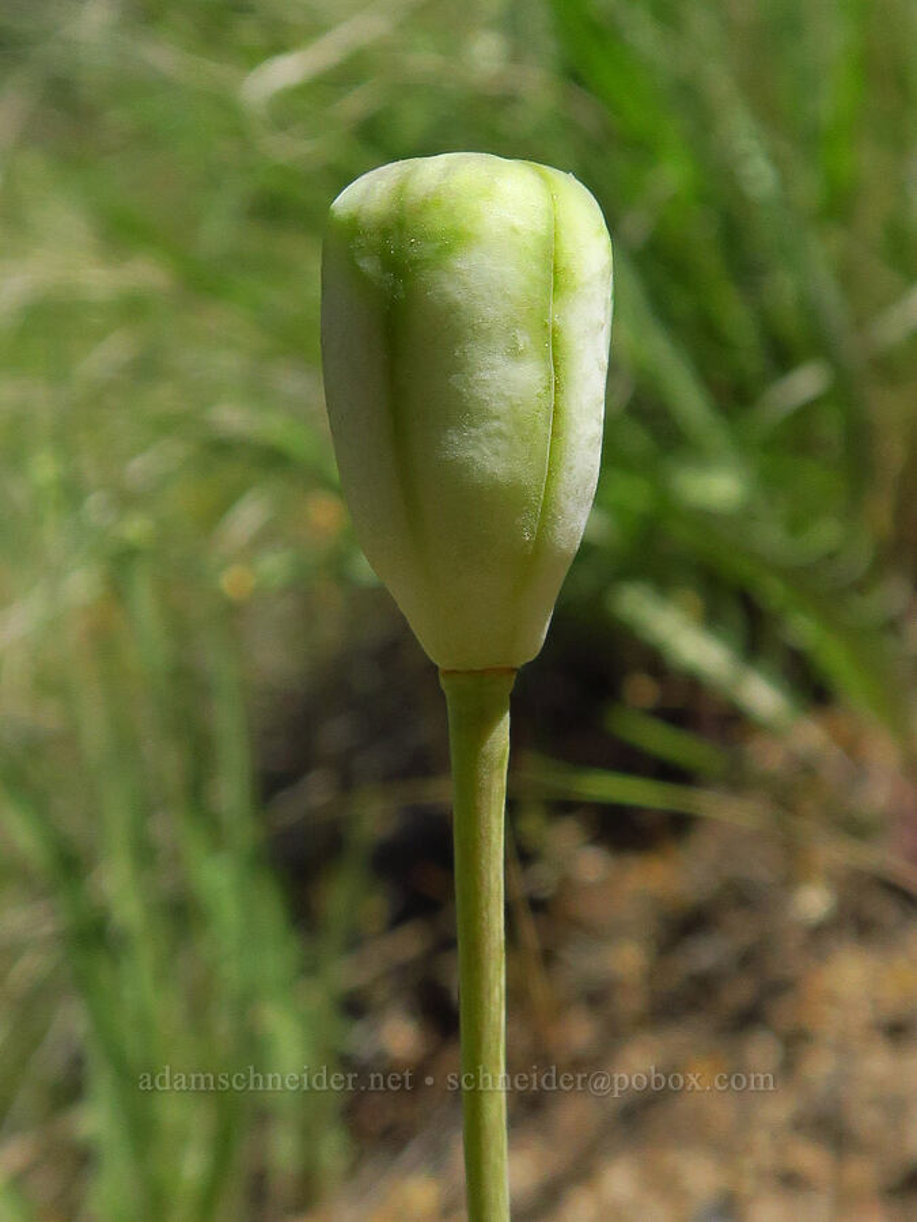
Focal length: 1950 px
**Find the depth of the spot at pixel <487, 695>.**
That's 8.8 centimetres.

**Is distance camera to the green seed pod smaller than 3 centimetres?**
No.

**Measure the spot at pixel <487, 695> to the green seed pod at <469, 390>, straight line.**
Around 1.4 centimetres.

